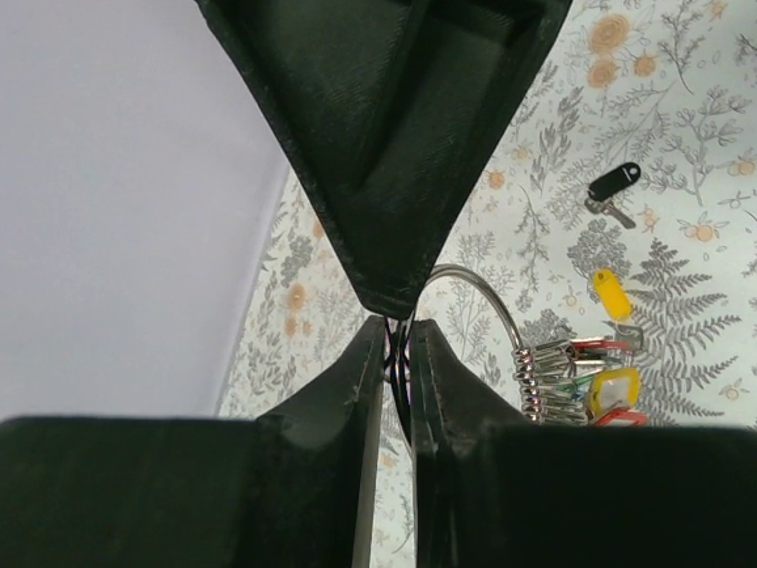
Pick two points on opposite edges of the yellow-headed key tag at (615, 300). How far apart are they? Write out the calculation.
Physical size ≈ 4.7 cm
Edges: (599, 271), (625, 319)
Size in pixels = √((625 − 599)² + (319 − 271)²) = 55 px
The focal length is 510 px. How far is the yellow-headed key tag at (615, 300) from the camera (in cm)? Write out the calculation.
Distance from the camera = focal length × physical size ÷ size in pixels = 510 × 4.7 ÷ 55 = 43.6 cm
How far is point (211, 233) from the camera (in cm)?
77.1
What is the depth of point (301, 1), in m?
0.095
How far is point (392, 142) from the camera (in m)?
0.107
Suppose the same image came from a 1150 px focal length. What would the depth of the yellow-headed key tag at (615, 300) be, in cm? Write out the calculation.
Distance from the camera = focal length × physical size ÷ size in pixels = 1150 × 4.7 ÷ 55 = 98.3 cm
